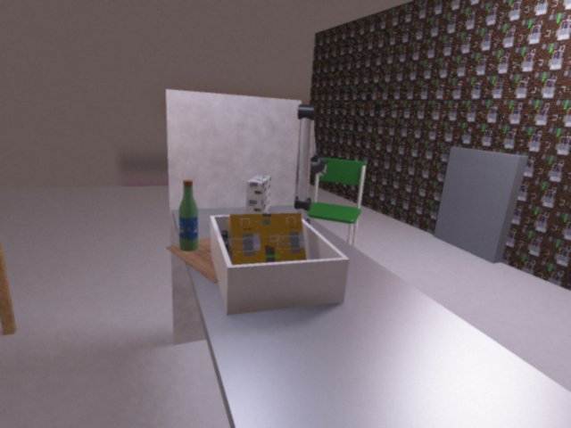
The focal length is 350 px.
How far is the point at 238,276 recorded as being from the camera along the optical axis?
0.781 m

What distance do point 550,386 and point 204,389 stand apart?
51.33 inches

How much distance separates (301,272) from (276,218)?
0.225 meters

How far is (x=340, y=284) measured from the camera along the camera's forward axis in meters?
0.872

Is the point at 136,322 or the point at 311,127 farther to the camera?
the point at 136,322

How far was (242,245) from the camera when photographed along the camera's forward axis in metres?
0.955

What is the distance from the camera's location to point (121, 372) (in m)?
1.592

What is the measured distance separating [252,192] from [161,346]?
1034mm

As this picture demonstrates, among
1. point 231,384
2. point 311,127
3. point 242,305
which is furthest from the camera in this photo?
point 311,127

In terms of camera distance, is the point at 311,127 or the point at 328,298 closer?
the point at 328,298

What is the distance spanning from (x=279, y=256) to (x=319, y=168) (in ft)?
2.512

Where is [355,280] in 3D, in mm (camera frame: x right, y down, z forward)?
(206, 196, 1020)

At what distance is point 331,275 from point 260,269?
0.185m

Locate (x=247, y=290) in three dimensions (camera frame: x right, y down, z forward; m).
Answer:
(-0.087, 0.176, 0.798)

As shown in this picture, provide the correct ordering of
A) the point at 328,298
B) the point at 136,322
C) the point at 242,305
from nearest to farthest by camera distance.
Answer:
the point at 242,305
the point at 328,298
the point at 136,322

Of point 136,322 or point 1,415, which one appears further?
point 136,322

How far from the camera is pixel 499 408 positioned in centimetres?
58.8

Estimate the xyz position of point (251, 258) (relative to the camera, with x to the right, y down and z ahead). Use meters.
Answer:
(-0.095, 0.122, 0.954)

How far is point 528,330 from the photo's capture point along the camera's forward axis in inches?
84.26

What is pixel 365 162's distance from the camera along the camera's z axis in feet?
9.267

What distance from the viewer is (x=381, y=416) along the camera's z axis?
0.557 m

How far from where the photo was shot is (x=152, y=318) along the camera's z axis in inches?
78.95

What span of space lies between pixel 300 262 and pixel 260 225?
21.4 centimetres
